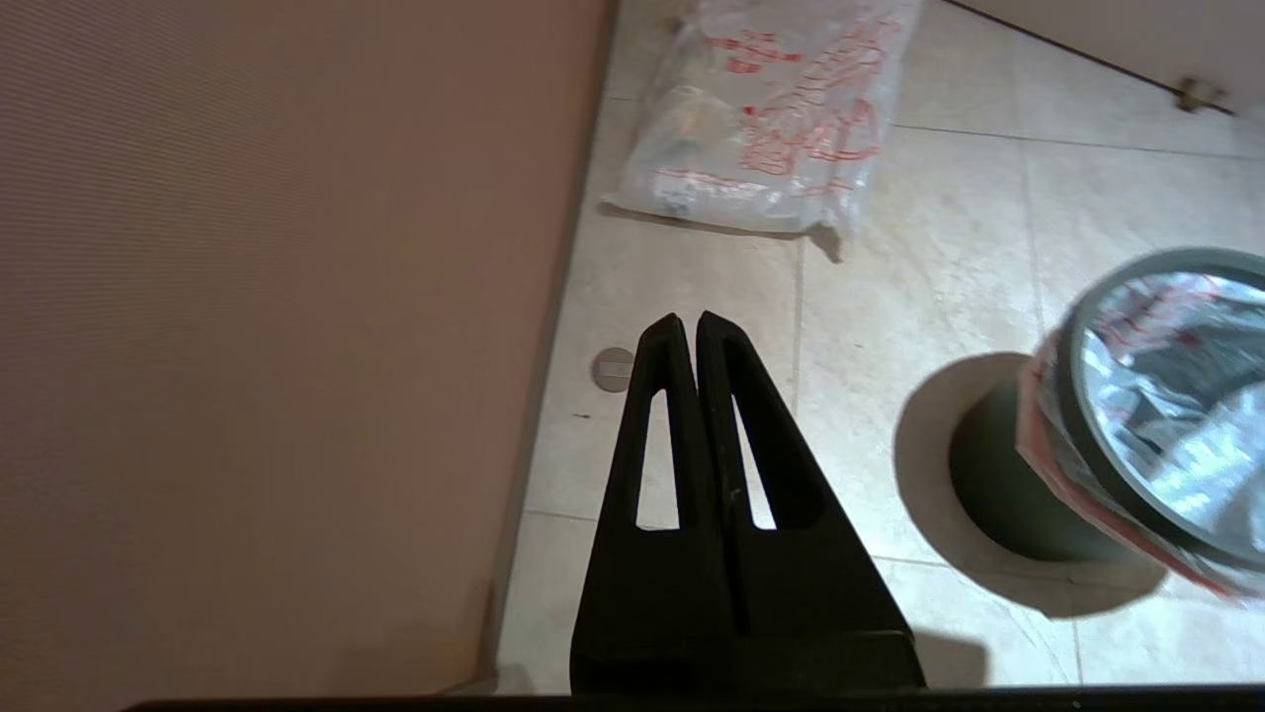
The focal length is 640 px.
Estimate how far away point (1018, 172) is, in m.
0.86
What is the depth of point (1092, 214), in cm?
83.9
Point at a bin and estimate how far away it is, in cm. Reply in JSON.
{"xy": [998, 475], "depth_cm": 62.9}
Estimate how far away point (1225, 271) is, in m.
0.52
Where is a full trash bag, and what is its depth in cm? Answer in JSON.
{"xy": [767, 120], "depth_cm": 83.3}
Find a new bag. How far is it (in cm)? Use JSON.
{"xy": [1166, 396], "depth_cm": 60.1}
